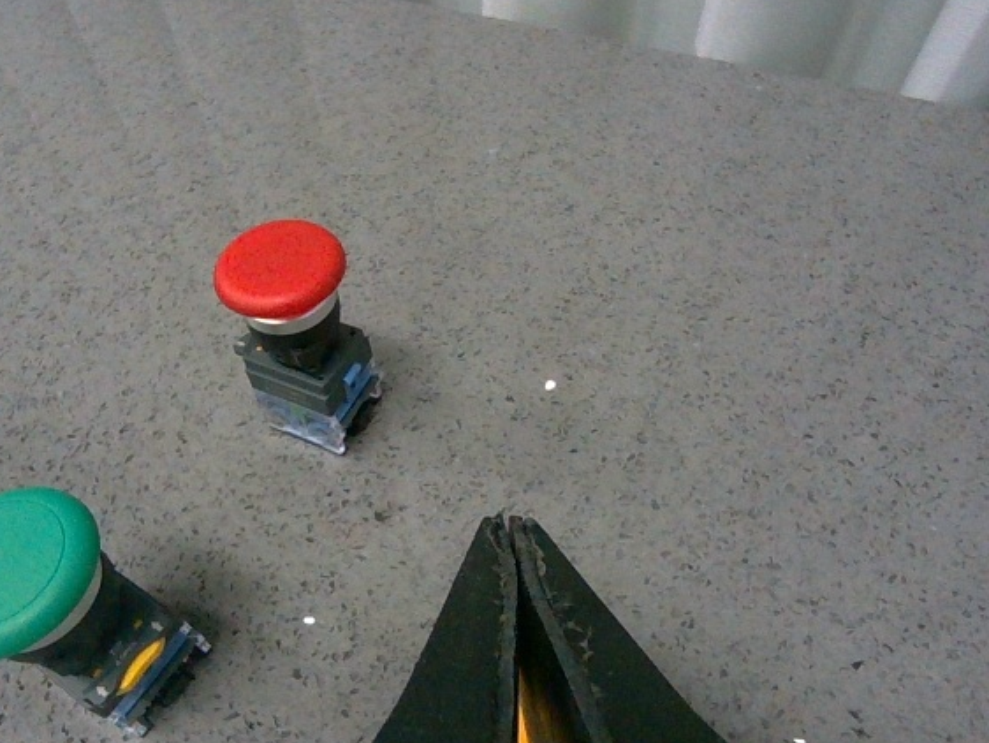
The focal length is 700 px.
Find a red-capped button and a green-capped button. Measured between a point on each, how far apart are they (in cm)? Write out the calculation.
Red-capped button: at (282, 266), depth ≈ 20.7 cm
Green-capped button: at (6, 574), depth ≈ 14.7 cm
Offset across the image ≈ 8.8 cm
Depth offset = 20.7 - 14.7 = 6.0 cm
Distance = √(offset across the image² + depth offset²) = √(8.8² + 6.0²) = 10.7 cm
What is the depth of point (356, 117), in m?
0.40
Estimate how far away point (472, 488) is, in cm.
24.5
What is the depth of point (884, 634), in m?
0.21
